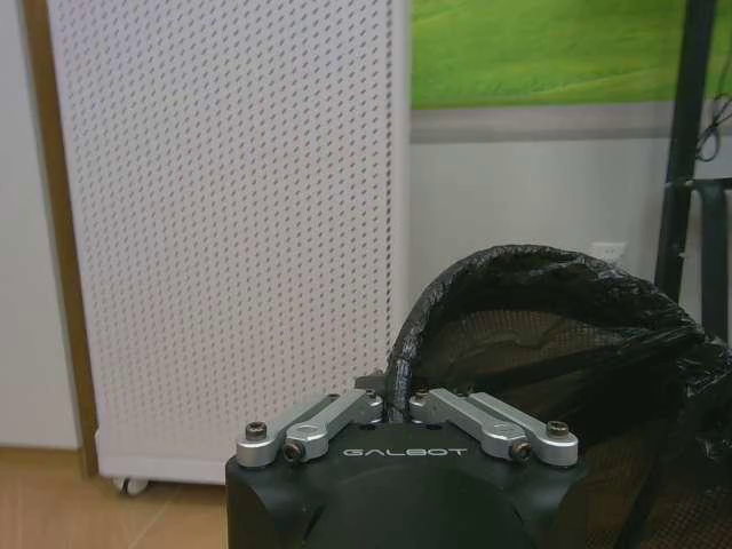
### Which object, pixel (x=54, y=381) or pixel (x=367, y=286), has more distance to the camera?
Pixel (x=54, y=381)

